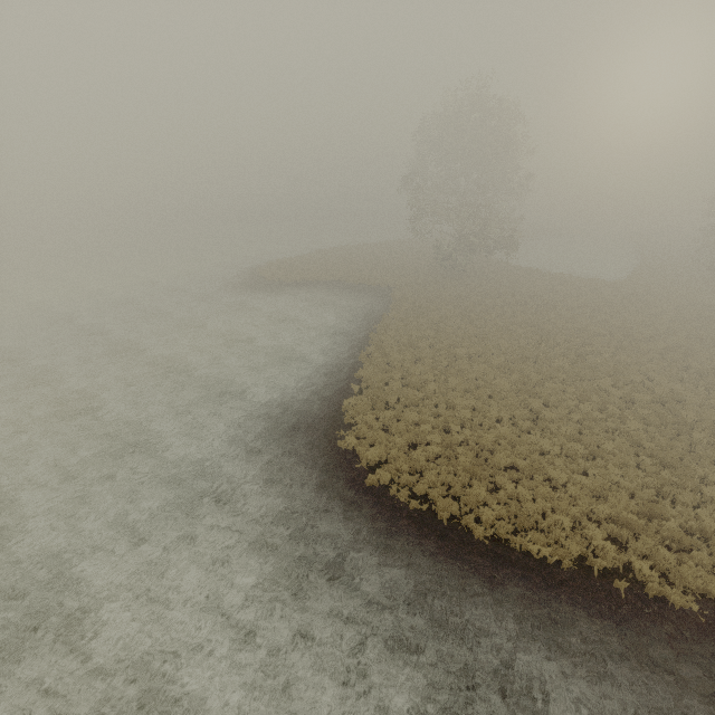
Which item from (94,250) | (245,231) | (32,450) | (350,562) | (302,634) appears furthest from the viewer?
(245,231)

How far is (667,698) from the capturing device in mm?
8258

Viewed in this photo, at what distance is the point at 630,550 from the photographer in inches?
442

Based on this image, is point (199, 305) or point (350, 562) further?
point (199, 305)

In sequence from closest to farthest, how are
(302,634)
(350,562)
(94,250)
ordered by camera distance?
(302,634) → (350,562) → (94,250)

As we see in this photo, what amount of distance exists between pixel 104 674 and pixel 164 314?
26658 mm

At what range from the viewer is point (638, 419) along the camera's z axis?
1698 cm

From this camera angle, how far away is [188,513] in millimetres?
12844

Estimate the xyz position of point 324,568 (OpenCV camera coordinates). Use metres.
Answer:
(-1.01, 6.48, 11.01)

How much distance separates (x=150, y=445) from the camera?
16.0 metres

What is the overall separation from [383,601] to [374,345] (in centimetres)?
1635

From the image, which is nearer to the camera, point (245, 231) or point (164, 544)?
point (164, 544)

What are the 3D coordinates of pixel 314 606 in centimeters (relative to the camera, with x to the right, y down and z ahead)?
(-121, 701, 1008)

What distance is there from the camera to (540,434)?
1634cm

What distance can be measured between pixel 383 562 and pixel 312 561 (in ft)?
7.33

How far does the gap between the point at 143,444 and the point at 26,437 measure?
5.76 m

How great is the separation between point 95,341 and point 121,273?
23351 millimetres

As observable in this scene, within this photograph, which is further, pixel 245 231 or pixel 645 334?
pixel 245 231
